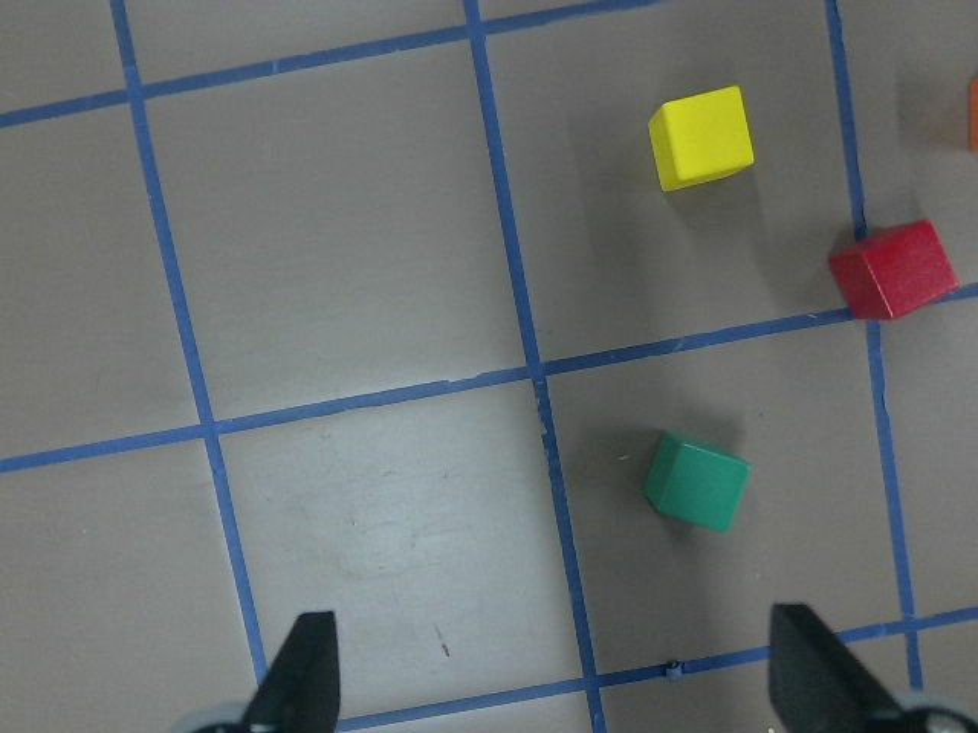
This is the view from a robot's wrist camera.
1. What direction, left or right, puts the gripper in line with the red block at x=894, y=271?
right
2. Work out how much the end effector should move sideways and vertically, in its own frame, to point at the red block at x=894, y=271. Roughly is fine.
0.24 m to the right and 0.09 m up
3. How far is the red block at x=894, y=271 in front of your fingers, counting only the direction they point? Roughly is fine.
0.30 m
